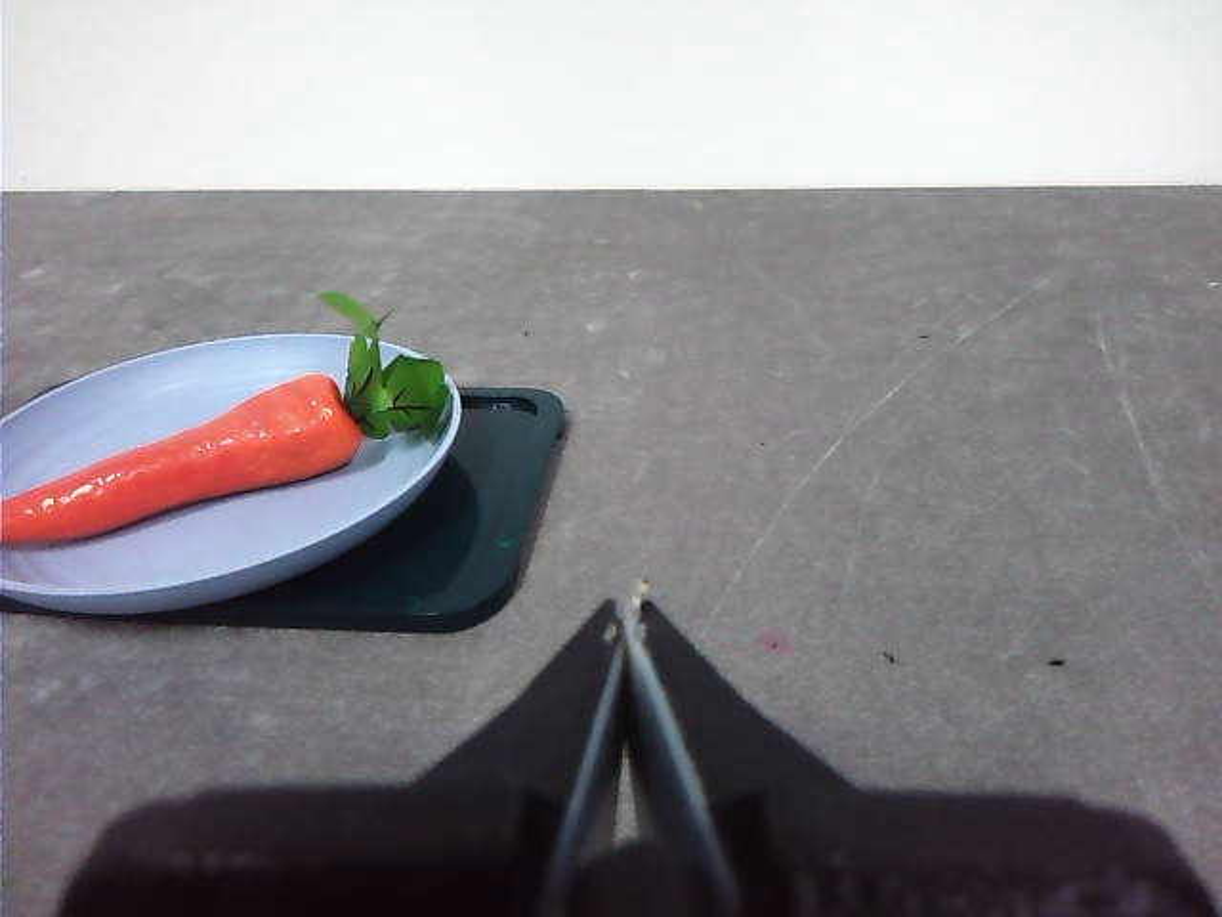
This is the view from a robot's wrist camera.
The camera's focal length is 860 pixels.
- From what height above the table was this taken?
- ~0.212 m
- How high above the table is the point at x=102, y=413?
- ~0.022 m
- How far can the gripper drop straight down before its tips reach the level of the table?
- ~0.119 m
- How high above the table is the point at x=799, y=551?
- ~0.000 m
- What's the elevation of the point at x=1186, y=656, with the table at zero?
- ~0.000 m
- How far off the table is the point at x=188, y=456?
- ~0.035 m
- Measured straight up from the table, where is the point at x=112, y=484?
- ~0.033 m
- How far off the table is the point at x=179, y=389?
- ~0.021 m
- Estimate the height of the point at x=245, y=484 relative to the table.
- ~0.019 m
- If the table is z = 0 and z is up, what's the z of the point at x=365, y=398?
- ~0.037 m
